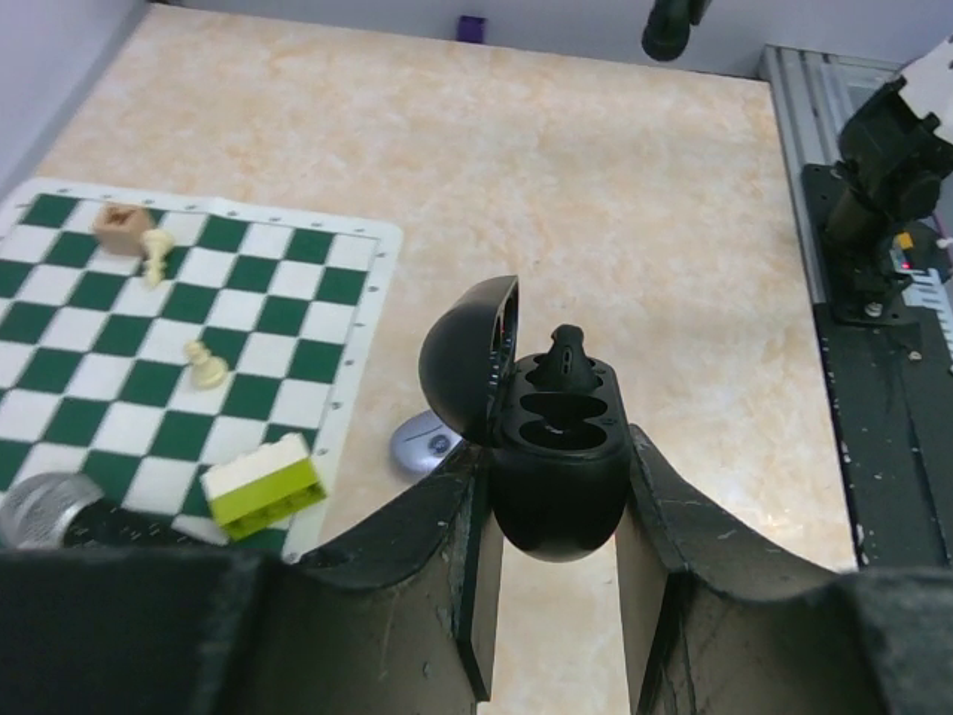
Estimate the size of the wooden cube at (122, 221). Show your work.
Real size: about 4.1 cm
Endpoints: (119, 254), (125, 204)
Size in the image = sqrt((125 - 119)^2 + (254 - 204)^2) = 50 px
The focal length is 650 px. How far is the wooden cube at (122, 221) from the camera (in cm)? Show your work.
Distance = focal length * real size / size in the image = 650 * 4.1 / 50 = 53.3 cm
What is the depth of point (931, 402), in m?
0.527
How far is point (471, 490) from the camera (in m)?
0.102
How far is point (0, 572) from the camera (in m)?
0.034
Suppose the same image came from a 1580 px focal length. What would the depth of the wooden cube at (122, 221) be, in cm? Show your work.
Distance = focal length * real size / size in the image = 1580 * 4.1 / 50 = 129.6 cm
